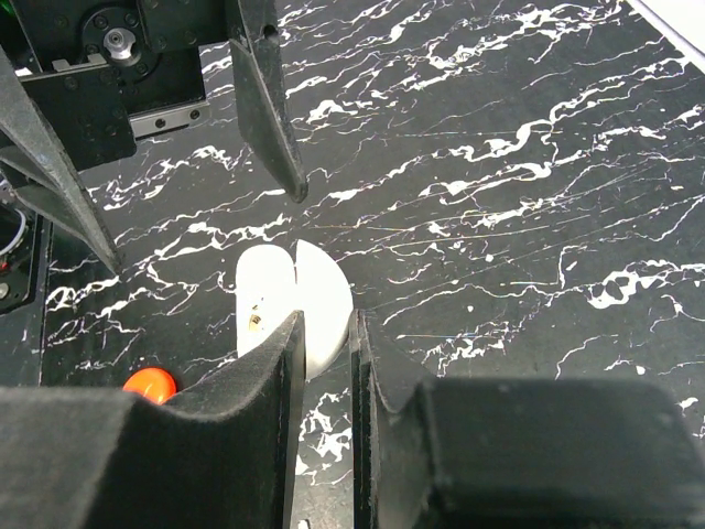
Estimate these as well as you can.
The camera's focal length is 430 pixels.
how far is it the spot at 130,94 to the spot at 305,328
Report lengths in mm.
176 millimetres
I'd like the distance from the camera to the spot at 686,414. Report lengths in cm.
28.8 centimetres
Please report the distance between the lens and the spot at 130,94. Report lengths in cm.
22.4 centimetres
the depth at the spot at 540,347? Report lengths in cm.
32.9 centimetres
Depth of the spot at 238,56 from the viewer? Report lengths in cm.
21.8 centimetres
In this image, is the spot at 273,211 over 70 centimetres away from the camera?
nope
